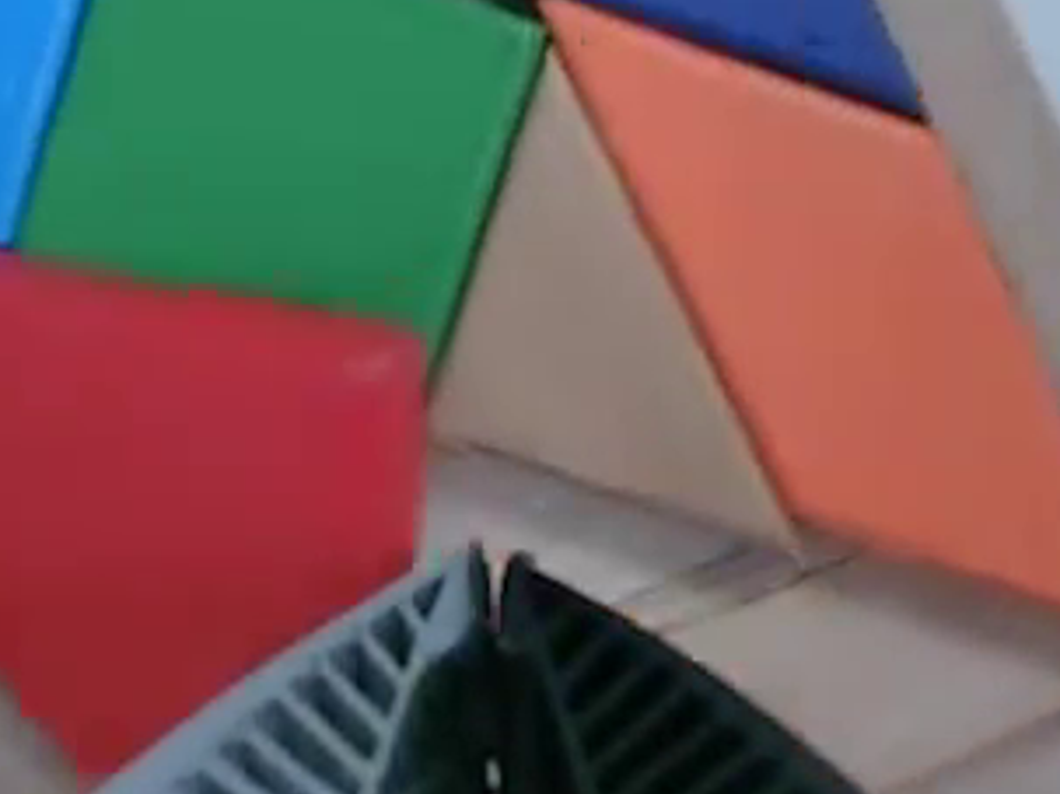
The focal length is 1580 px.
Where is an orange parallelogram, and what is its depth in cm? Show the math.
Location: (862, 309)
Opposite edges: (727, 388), (989, 255)
Size in the image = √((989 - 727)² + (388 - 255)²) = 294 px
Physical size ≈ 2.4 cm
Distance = focal length × physical size / size in the image = 1580 × 2.4 / 294 = 12.9 cm
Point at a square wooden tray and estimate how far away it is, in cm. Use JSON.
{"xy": [1026, 187], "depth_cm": 13.0}
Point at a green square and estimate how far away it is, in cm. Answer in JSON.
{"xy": [274, 117], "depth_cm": 12.7}
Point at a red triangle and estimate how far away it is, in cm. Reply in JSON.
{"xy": [110, 484], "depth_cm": 13.0}
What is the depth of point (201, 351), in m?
0.128
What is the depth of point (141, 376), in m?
0.128
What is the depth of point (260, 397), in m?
0.128
